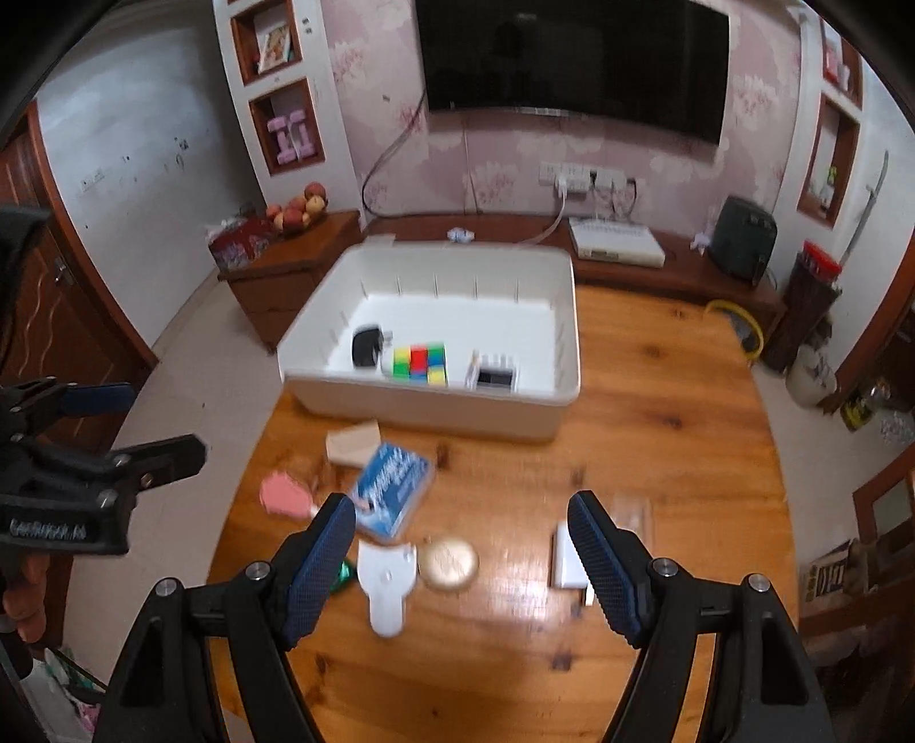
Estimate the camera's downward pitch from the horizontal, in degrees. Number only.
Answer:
48
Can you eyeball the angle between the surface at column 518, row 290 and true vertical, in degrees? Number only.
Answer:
7
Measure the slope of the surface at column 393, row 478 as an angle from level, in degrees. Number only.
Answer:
0
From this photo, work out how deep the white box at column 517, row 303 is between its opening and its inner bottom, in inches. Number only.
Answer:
3.1
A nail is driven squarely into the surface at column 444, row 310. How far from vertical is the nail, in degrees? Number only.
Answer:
3
